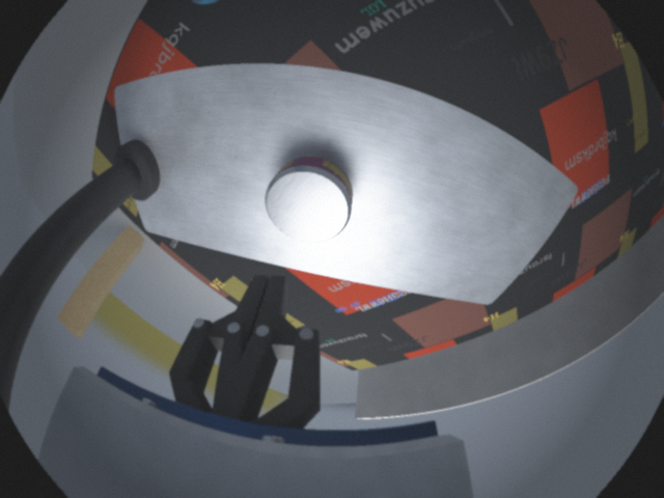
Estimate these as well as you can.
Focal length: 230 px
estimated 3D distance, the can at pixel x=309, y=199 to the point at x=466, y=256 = 22 cm
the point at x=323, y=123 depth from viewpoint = 18 cm
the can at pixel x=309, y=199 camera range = 20 cm
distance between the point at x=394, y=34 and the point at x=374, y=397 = 72 cm
